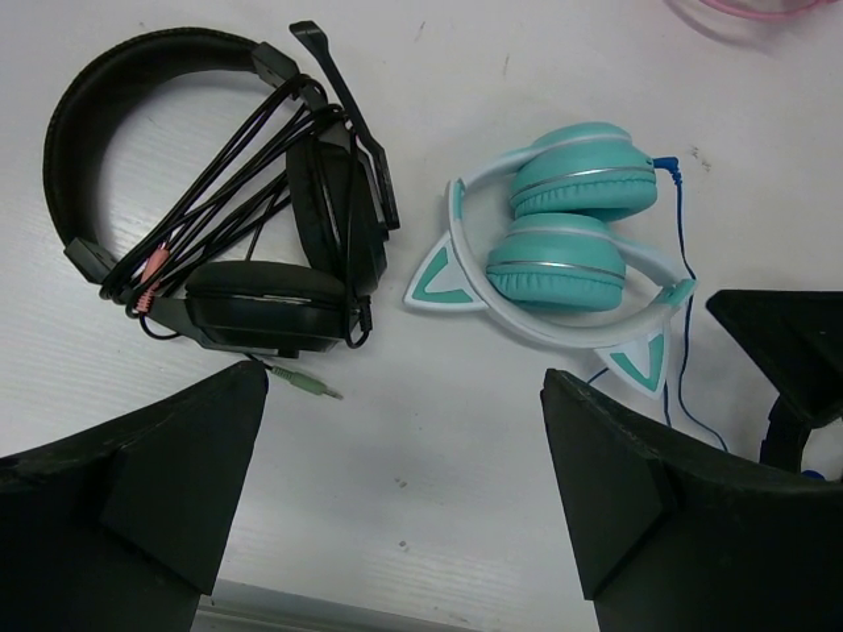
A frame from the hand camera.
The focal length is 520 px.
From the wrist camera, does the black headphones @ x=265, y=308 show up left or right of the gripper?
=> Left
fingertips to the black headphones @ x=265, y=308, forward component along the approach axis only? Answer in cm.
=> Around 8.0 cm
